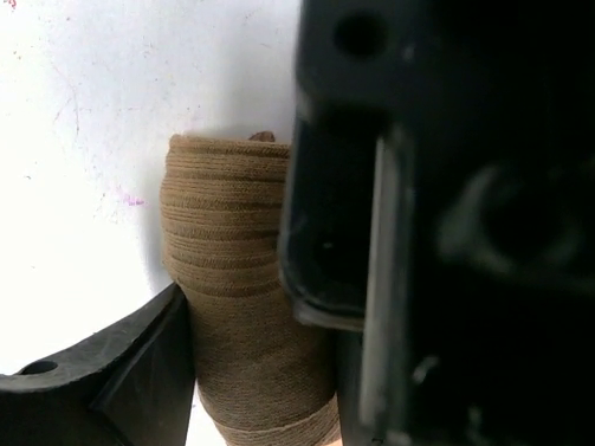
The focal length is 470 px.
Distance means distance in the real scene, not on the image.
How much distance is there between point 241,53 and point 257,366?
81 mm

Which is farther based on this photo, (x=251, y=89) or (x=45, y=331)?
(x=45, y=331)

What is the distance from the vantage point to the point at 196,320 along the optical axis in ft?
0.390

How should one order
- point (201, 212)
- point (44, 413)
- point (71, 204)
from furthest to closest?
point (71, 204)
point (201, 212)
point (44, 413)

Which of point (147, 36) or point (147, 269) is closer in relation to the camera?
point (147, 36)

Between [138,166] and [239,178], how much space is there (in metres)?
0.040

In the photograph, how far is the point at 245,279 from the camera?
0.366 feet

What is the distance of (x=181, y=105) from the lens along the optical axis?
0.126m

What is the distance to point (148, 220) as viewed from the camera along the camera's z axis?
139 millimetres

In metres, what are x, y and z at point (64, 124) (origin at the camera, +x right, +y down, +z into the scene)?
(-0.063, -0.026, 0.122)

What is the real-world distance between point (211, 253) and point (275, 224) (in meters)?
0.017

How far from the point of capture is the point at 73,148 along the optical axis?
12.5cm

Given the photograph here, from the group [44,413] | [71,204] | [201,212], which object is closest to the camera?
[44,413]

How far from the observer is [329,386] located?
0.125m

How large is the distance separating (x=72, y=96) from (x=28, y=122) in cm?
1.4

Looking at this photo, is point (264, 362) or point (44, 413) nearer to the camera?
point (44, 413)

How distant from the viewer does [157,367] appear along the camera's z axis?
9.3 cm

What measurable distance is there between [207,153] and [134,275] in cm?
5.8

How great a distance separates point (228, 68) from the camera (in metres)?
0.124

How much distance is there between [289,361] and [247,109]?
0.226 feet

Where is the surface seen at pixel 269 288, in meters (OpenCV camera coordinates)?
(-0.007, 0.016, 0.113)

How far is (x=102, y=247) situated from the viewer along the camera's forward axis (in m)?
0.141

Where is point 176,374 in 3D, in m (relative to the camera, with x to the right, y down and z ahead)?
(-0.028, 0.035, 0.108)
